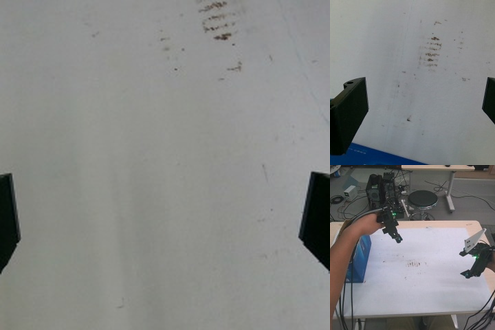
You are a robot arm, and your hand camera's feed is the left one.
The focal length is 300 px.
Q1. What's the camera depth reading for the spot at [268, 267]? Answer in mm.
A1. 238

Q2. Using depth, how far is the spot at [8, 147] from the bare sheet at [144, 138]? Answer in mm.
A2. 116

Q3. Distance of the bare sheet at [144, 138] from camera < 400mm? Write 1 for yes and 0 for no.
A3. 1

Q4. Is it the spot at [263, 268] or the spot at [205, 36] that's closer to the camera?
A4. spot at [263, 268]

Q5. Estimate the distance between the camera and the spot at [147, 231]. Answer in mm.
A5. 235

Q6. How much distance lies between the spot at [7, 149] and the spot at [147, 231], point to point? Answer in mm.
A6. 136

Q7. How far is the spot at [205, 36] away from the spot at [204, 271]? Answer in mm.
A7. 206

Q8. How far away from the viewer does the spot at [7, 149] sit? Answer in mm.
A8. 237

